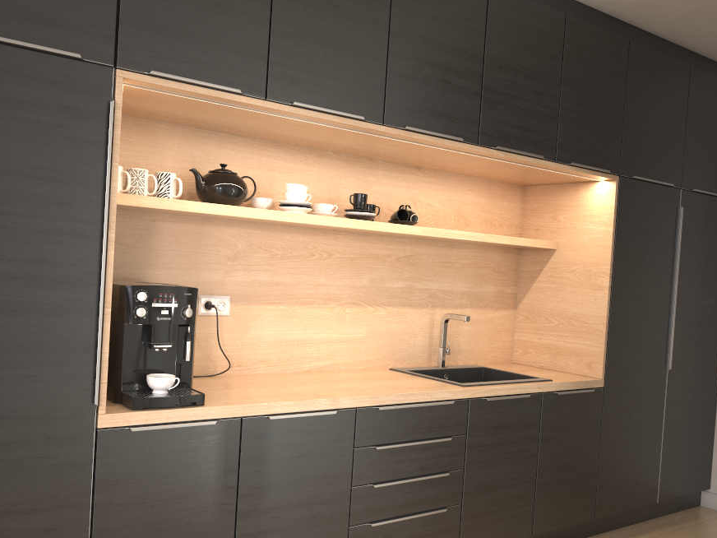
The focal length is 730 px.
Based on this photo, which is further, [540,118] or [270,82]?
[540,118]

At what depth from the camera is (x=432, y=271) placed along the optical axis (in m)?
3.83

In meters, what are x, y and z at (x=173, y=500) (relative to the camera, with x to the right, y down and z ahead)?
(-0.60, 0.76, 2.35)

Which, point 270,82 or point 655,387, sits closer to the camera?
point 270,82

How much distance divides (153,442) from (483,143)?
1839 mm

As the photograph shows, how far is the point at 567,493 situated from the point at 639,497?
662mm

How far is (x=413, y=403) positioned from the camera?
299 centimetres

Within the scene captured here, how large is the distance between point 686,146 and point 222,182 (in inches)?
109

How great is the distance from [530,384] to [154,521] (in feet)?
6.12

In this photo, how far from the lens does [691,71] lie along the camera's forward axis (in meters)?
4.17

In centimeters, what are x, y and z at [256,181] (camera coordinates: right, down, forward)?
(-44, -38, 317)

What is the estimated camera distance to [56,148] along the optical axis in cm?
209

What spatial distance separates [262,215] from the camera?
2.90m

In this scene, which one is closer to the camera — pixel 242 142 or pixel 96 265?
pixel 96 265

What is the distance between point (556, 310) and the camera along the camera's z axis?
4026 mm

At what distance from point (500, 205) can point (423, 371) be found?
3.62ft

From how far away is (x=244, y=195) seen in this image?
288 centimetres

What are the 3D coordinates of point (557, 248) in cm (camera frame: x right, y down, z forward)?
(109, -11, 404)

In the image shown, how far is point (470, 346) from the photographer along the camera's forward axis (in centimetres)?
403

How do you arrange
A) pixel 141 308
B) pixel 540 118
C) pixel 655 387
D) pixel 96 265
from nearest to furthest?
pixel 96 265 → pixel 141 308 → pixel 540 118 → pixel 655 387

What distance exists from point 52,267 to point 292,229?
4.41 feet

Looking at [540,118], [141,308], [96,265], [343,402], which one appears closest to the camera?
[96,265]

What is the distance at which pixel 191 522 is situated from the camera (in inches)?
94.2
